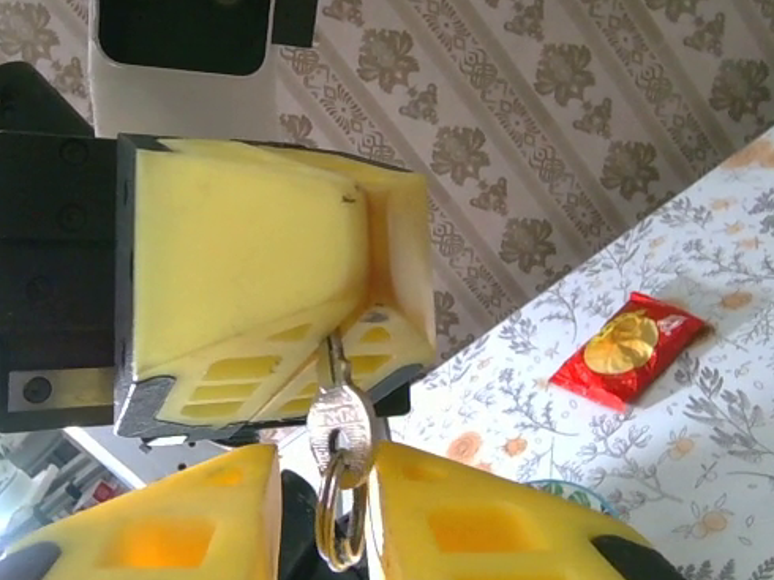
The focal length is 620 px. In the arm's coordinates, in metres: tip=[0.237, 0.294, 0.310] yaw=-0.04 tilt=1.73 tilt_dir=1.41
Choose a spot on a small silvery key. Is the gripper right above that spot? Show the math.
Small silvery key: pixel (334, 411)
Spot straight below the gripper: (322, 471)
Offset right in the picture ~ 0.009 m
Offset up in the picture ~ -0.004 m
Picture right, in the arm's axes = (cos(yaw), sin(yaw)) = (cos(-0.04), sin(-0.04)) = (0.999, -0.040)
Picture up, in the arm's axes = (-sin(yaw), cos(yaw)) = (0.040, 0.999)
Move = offset right * picture right + offset up * picture up = 0.009 * (0.999, -0.040) + (-0.004) * (0.040, 0.999) = (0.009, -0.004) m
Goal = tip + move = (0.237, 0.294) + (0.009, -0.004) = (0.246, 0.290) m
Length of the move = sqrt(0.009**2 + (-0.004)**2) = 0.010 m
Lined up (within 0.02 m)? 0.010 < 0.02, so yes
